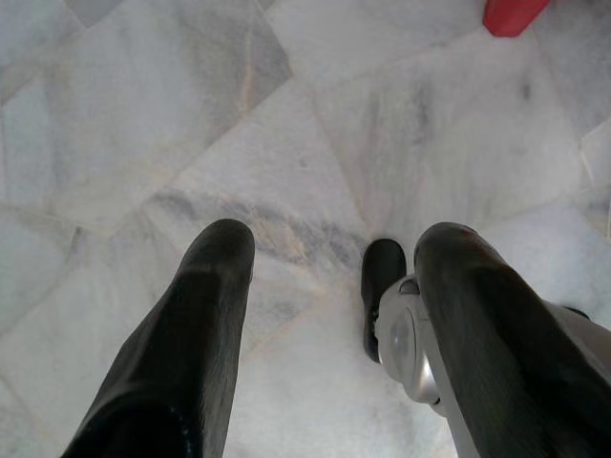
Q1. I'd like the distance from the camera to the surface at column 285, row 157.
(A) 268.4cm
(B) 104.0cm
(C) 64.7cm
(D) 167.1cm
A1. (C) 64.7cm

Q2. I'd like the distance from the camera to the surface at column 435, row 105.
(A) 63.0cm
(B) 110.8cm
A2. (A) 63.0cm

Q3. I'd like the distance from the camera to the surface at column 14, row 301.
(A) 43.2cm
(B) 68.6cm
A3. (B) 68.6cm

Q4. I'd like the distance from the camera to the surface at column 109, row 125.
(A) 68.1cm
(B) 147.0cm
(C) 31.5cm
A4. (A) 68.1cm

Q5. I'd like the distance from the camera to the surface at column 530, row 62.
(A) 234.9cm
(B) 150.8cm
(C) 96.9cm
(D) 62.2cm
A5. (D) 62.2cm

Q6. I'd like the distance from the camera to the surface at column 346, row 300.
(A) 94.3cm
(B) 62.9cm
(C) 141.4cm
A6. (B) 62.9cm

